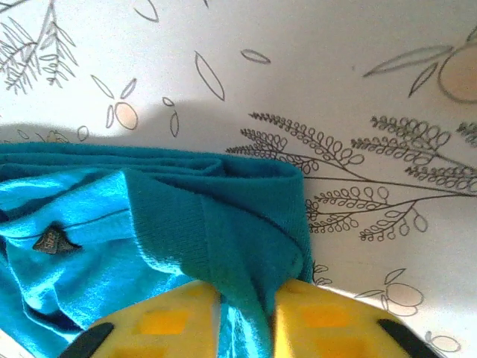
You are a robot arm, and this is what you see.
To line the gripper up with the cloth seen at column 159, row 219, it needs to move 0.9 in left.
